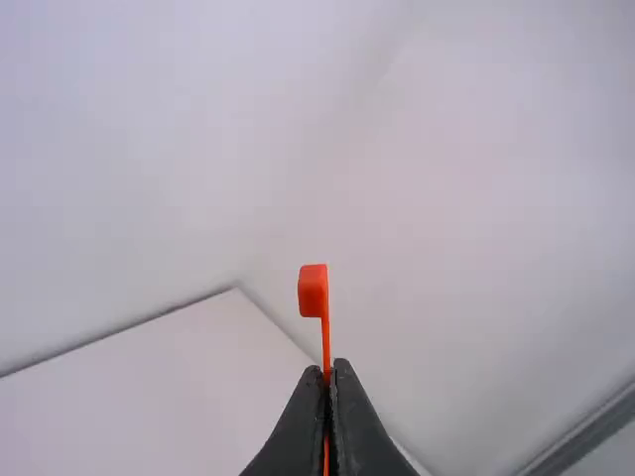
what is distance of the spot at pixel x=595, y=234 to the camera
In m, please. 0.771 metres
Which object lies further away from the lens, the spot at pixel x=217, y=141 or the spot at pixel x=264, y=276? The spot at pixel x=264, y=276
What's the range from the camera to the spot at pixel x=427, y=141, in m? 0.862 metres
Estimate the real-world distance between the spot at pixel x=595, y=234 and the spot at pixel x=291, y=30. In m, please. 0.695 metres
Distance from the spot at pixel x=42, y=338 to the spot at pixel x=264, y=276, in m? 0.543 metres
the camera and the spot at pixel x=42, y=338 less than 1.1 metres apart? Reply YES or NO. YES
